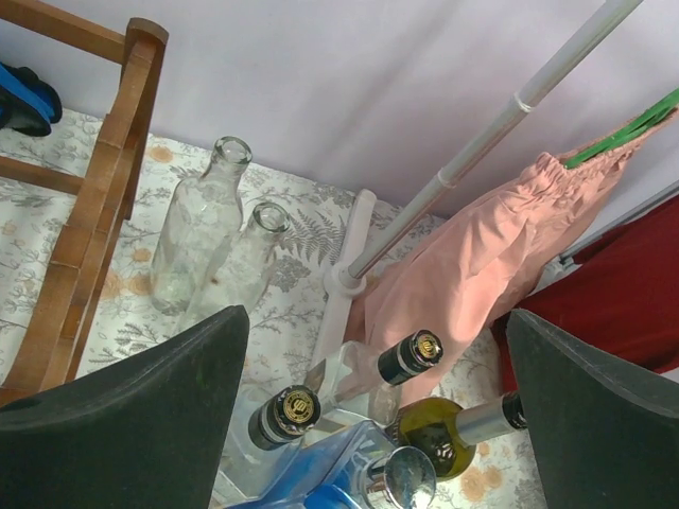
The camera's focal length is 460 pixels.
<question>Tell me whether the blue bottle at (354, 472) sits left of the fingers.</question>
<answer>yes</answer>
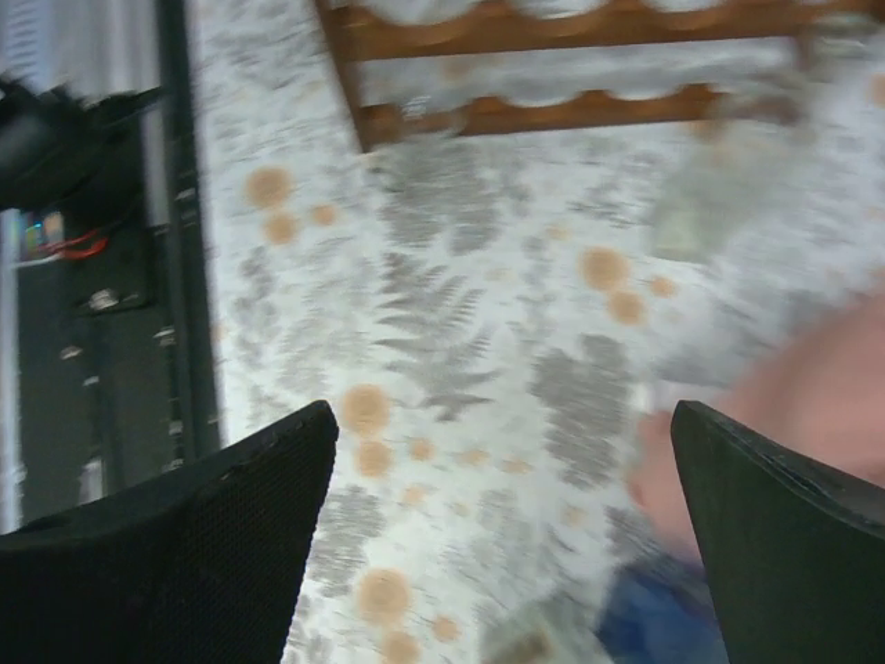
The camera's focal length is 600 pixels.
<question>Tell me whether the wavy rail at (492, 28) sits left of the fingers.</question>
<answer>yes</answer>
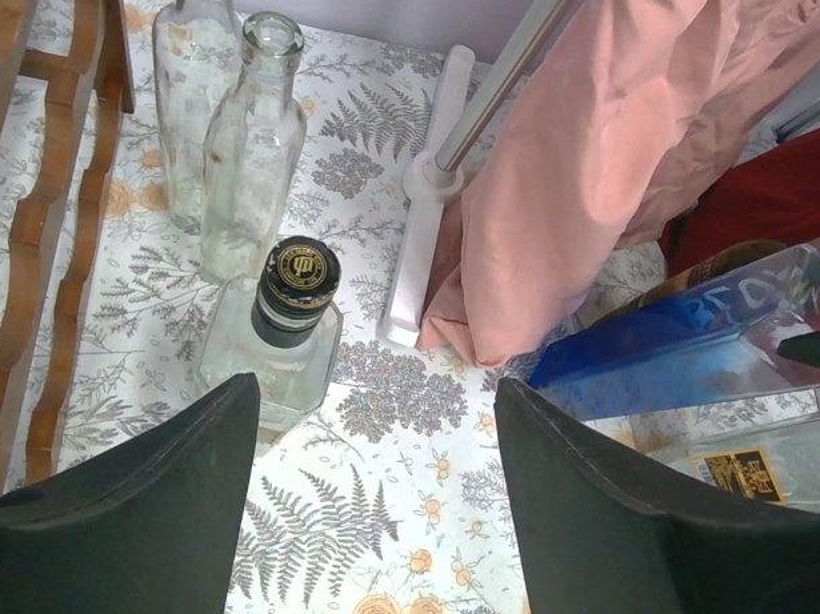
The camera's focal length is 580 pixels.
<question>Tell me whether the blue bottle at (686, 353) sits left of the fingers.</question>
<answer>no</answer>
